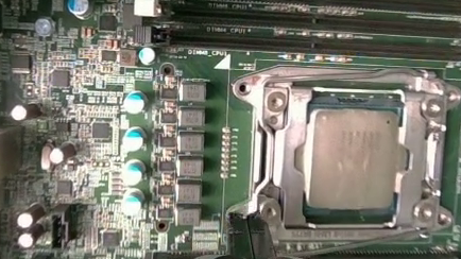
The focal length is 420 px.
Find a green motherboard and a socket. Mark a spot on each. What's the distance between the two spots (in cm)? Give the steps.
Green motherboard: pixel (88, 149), depth ≈ 17.7 cm
Socket: pixel (345, 150), depth ≈ 17.9 cm
Difference in the image plane ≈ 10.9 cm
Depth difference = 17.9 - 17.7 = 0.2 cm
Distance = sqrt(difference in the image plane^2 + depth difference^2) = sqrt(10.9^2 + 0.2^2) = 10.9 cm
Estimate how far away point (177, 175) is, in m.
0.177
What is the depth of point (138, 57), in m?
0.176
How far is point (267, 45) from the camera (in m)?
0.179
